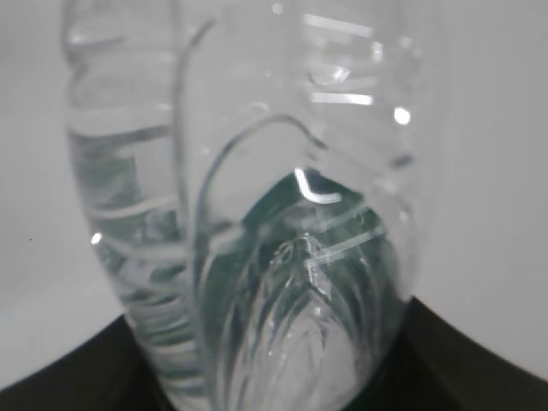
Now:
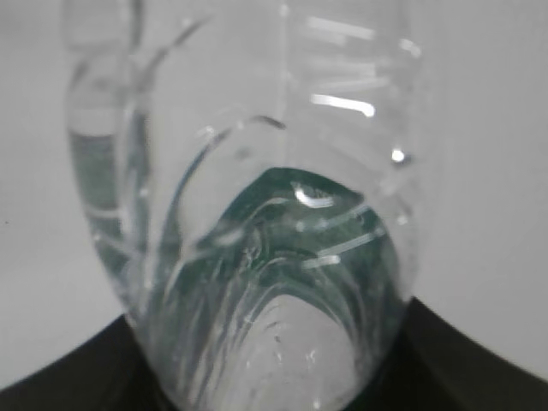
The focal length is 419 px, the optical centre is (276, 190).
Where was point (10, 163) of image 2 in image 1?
[42, 185]
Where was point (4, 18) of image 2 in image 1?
[19, 47]
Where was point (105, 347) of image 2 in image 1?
on the gripper
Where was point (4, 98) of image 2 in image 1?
[29, 124]
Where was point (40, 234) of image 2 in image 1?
[78, 250]
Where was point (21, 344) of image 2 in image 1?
hidden
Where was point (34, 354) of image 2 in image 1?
hidden
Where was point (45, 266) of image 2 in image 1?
[87, 280]
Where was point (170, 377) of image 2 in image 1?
on the gripper
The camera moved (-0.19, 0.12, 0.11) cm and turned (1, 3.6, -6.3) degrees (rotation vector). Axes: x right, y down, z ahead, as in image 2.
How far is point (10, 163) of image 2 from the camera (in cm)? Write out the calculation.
In image 1: (42, 185)
Lens distortion: small
With the camera's turn undone = (42, 185) rotated by (-1, -3.6, 6.3) degrees = (8, 164)
Shift in x = 8 - 10 = -2 px, too small to triangulate
Estimated depth: about 26.4 cm
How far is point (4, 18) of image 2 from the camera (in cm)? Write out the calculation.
In image 1: (19, 47)
Lens distortion: small
With the camera's turn undone = (19, 47) rotated by (-1, -3.6, 6.3) degrees = (1, 20)
Shift in x = 1 - 4 = -3 px, too small to triangulate
Estimated depth: about 23.8 cm
